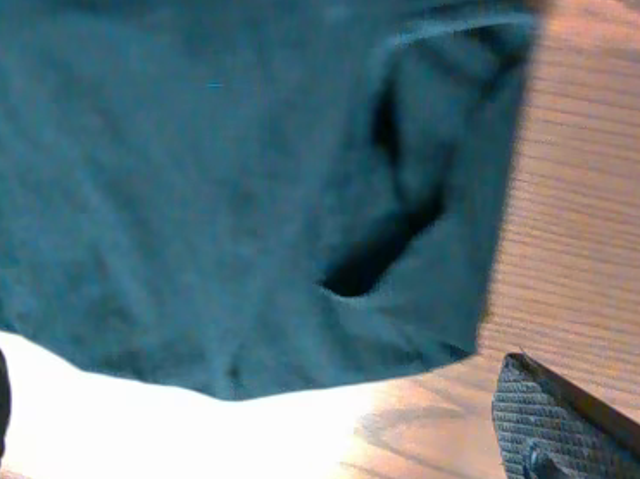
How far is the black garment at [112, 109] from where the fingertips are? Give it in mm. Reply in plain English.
The gap is 156 millimetres.
